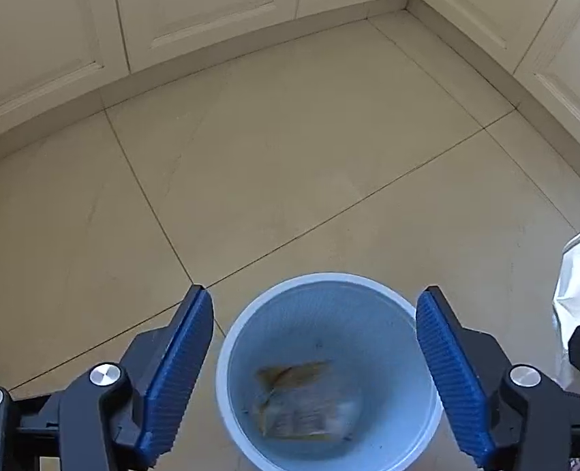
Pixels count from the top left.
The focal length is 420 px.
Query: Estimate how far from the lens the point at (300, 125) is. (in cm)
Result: 90.8 centimeters.
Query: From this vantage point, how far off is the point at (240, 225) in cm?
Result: 78.5 centimeters.
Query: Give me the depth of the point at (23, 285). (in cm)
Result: 67.8 centimeters.
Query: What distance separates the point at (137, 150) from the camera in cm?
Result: 83.0 centimeters.
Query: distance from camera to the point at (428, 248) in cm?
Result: 80.5 centimeters.
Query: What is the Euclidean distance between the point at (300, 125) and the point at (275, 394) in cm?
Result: 57.3 centimeters.
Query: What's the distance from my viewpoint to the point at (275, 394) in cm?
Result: 60.1 centimeters.
